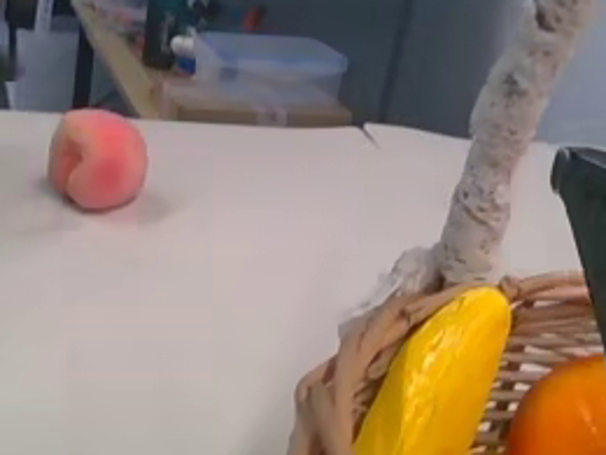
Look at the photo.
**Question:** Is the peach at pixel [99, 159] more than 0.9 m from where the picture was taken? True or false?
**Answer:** false

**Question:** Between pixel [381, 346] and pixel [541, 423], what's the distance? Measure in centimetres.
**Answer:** ~5.3 cm

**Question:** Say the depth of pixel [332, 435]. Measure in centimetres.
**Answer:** ~20.6 cm

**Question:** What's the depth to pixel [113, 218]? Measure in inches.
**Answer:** ~22.1 in

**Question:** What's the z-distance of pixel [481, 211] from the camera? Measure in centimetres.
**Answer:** ~26.9 cm

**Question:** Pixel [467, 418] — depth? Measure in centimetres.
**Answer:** ~25.9 cm

